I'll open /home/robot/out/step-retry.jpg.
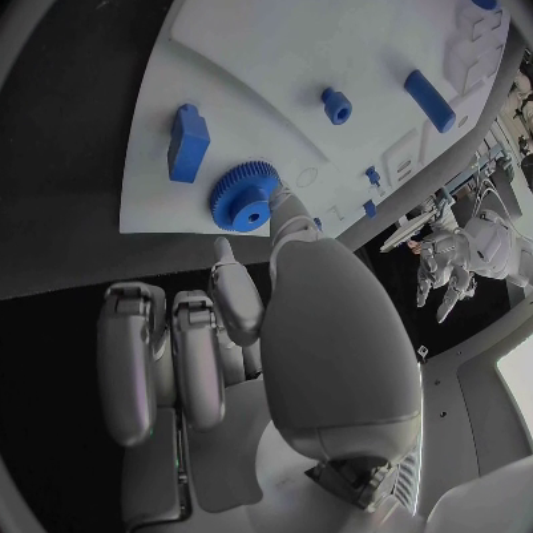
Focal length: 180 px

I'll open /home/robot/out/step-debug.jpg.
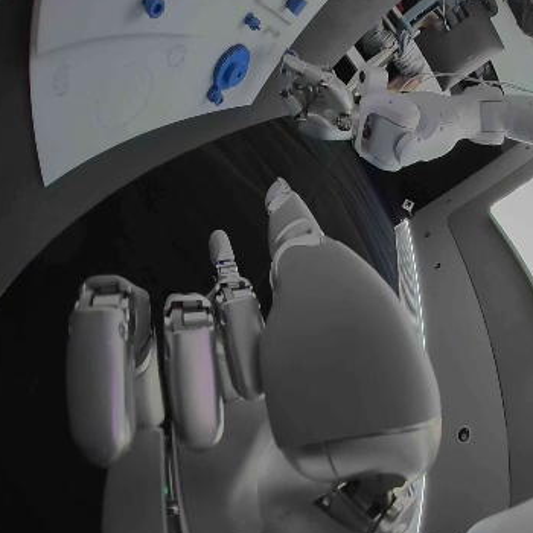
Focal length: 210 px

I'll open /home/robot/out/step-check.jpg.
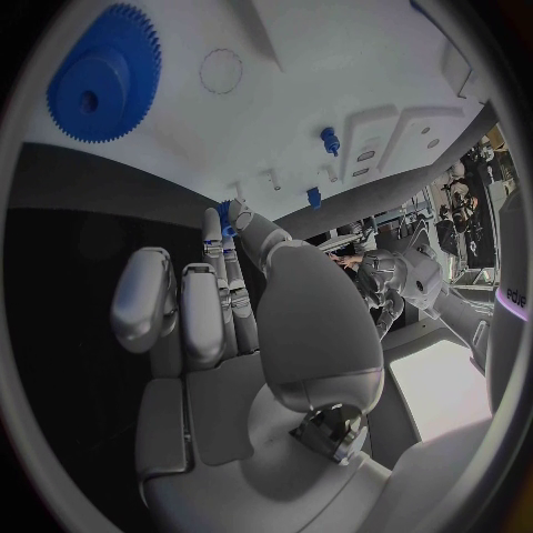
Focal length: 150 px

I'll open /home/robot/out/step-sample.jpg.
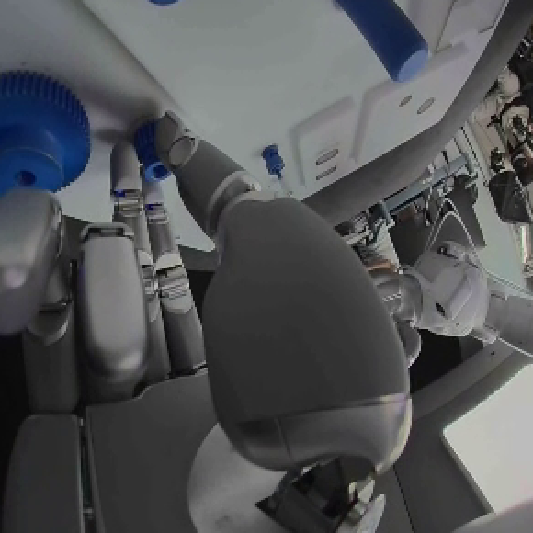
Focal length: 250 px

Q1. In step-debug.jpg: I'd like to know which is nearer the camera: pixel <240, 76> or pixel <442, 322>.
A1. pixel <240, 76>

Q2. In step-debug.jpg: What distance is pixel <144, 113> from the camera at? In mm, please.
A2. 186 mm

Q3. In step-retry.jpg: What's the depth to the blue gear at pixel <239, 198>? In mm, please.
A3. 124 mm

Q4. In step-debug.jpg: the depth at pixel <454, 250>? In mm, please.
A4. 1530 mm

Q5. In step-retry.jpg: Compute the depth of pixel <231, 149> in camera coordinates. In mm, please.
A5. 104 mm

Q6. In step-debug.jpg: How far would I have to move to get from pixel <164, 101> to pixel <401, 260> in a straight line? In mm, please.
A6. 2576 mm

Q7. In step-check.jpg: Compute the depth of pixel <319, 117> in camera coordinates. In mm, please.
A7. 93 mm

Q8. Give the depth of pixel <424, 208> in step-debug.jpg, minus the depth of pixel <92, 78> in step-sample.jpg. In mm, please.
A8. 2229 mm

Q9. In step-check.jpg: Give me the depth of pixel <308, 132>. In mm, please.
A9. 108 mm

